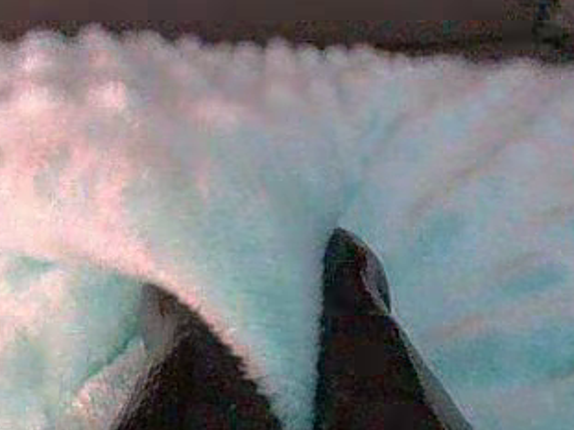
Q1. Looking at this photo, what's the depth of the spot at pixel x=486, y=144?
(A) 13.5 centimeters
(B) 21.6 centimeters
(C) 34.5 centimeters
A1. A

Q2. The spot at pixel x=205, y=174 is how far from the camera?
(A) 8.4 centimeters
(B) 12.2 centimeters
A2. A

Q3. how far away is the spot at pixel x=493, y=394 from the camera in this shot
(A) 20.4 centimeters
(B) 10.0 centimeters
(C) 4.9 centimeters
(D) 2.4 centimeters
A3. B

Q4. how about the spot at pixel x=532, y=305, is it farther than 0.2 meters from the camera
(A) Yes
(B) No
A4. B

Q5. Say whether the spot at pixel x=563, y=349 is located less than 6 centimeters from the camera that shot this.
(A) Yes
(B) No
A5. B

